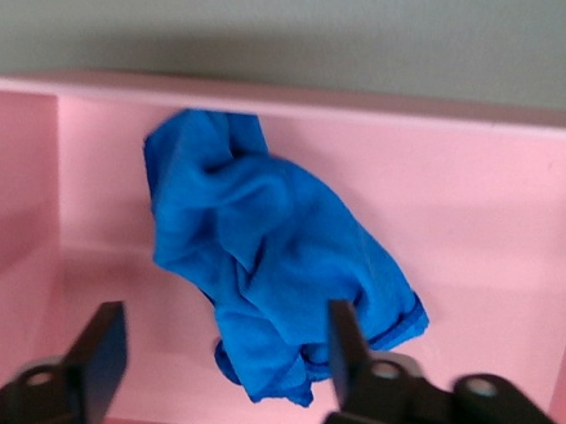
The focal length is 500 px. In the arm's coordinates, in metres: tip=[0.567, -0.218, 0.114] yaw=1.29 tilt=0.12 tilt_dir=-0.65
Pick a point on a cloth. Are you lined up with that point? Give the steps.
Cloth: at (248, 227)
Spot straight below the gripper: (240, 232)
Offset right in the image ≈ 0.004 m
Offset up in the image ≈ 0.002 m
Image right, in the arm's axes = (cos(yaw), sin(yaw)) = (cos(1.29), sin(1.29)) = (0.277, 0.961)
Image up, in the arm's axes = (-sin(yaw), cos(yaw)) = (-0.961, 0.277)
Move = offset right × image right + offset up × image up = 0.004 × (0.277, 0.961) + 0.002 × (-0.961, 0.277) = (-0.001, 0.004) m
New position = tip + move = (0.567, -0.218) + (-0.001, 0.004) = (0.566, -0.214) m
Distance to move = √((-0.001)² + 0.004²) = 0.004 m
Lined up (within 0.02 m)? 0.004 < 0.02, so yes
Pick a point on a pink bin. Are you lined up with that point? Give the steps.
Pink bin: at (522, 218)
Spot straight below the gripper: (240, 232)
Offset right in the image ≈ 0.152 m
Offset up in the image ≈ -0.010 m (as if seen from straight overhead; perspective puts the point's pixel above the landing spot)
Image right, in the arm's axes = (cos(yaw), sin(yaw)) = (cos(1.29), sin(1.29)) = (0.277, 0.961)
Image up, in the arm's axes = (-sin(yaw), cos(yaw)) = (-0.961, 0.277)
Move = offset right × image right + offset up × image up = 0.152 × (0.277, 0.961) + (-0.010) × (-0.961, 0.277) = (0.052, 0.143) m
New position = tip + move = (0.567, -0.218) + (0.052, 0.143) = (0.619, -0.075) m
Distance to move = √(0.052² + 0.143²) = 0.152 m
Lined up (within 0.02 m)? 0.152 ≥ 0.02, so no
